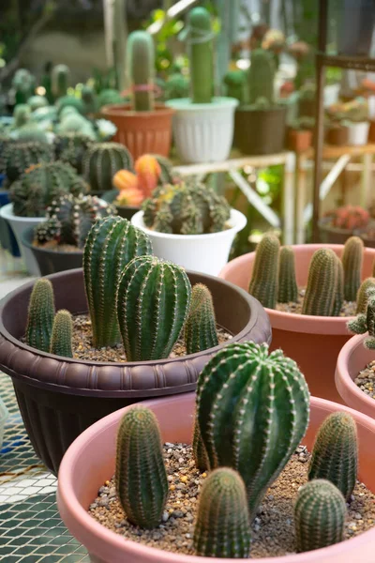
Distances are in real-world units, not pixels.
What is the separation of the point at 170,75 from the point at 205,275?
2721 millimetres

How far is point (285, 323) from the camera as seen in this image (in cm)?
110

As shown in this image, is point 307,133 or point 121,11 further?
point 121,11

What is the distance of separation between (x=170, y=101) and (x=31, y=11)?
2.96 metres

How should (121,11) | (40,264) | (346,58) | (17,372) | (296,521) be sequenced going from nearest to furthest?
1. (296,521)
2. (17,372)
3. (40,264)
4. (346,58)
5. (121,11)

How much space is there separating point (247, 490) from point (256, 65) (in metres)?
2.41

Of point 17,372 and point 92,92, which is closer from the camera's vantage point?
point 17,372

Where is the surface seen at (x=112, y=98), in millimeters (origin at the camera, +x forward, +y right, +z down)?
(2824, -316, -768)

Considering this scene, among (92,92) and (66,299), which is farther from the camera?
(92,92)

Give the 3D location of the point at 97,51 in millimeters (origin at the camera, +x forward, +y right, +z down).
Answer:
(4914, -653, -1679)

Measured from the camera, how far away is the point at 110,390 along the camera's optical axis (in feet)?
2.63

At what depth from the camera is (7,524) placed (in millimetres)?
877

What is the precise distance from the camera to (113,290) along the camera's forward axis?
101cm

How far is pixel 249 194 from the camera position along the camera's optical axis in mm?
3096

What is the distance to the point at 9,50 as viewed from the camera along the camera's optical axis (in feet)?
16.3

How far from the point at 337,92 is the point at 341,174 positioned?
2.65 ft

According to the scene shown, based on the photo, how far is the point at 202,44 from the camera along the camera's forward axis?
2.39 meters

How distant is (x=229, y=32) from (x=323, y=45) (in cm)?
114

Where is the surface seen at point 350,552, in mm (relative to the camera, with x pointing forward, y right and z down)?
(577, 139, 232)

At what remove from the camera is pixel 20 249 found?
1.76 metres

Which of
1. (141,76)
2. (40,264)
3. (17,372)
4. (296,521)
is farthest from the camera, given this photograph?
(141,76)

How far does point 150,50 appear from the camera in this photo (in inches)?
88.1

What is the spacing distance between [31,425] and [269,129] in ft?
6.51
